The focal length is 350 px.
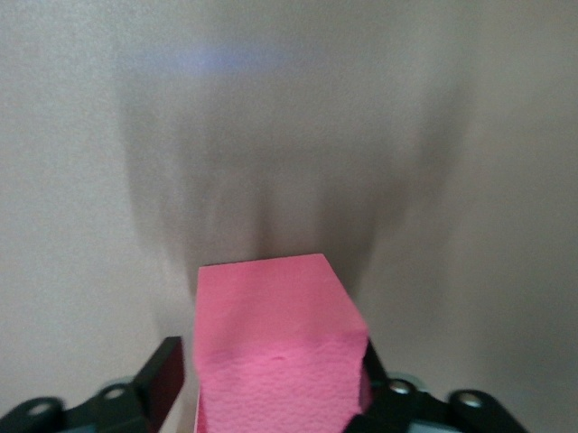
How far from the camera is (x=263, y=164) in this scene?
0.159 metres

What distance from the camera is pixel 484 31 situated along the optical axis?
6.08 inches

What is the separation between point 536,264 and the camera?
208 millimetres

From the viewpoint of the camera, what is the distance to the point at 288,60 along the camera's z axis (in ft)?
0.476

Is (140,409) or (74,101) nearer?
(140,409)

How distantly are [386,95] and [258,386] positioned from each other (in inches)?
5.17

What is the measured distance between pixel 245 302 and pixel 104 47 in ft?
0.368

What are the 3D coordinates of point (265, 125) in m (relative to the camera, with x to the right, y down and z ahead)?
(-0.011, -0.040, 0.153)

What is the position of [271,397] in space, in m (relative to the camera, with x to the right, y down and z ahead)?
(-0.007, 0.063, 0.123)

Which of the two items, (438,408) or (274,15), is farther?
(274,15)

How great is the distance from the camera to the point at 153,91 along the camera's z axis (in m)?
0.140

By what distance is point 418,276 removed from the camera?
0.196 metres

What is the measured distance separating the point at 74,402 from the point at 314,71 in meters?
0.209

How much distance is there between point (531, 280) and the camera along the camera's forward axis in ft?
0.692

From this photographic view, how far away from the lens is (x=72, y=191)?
149mm

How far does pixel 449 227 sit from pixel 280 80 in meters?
0.117

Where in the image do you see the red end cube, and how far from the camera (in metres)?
[275, 352], 0.116 metres

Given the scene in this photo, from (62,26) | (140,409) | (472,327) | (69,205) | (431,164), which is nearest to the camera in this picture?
(140,409)
